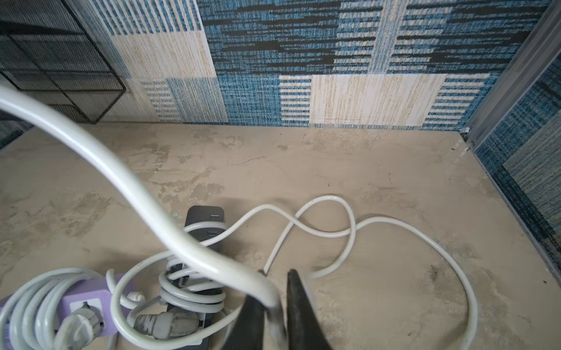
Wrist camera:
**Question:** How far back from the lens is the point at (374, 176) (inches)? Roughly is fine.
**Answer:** 14 inches

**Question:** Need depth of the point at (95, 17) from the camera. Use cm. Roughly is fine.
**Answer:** 39 centimetres

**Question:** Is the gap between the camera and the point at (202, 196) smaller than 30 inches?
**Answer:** Yes

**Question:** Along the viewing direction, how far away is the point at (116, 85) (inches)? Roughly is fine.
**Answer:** 19 inches

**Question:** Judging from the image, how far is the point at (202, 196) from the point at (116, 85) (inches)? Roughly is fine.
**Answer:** 14 inches

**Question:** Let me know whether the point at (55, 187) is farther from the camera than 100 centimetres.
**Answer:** No

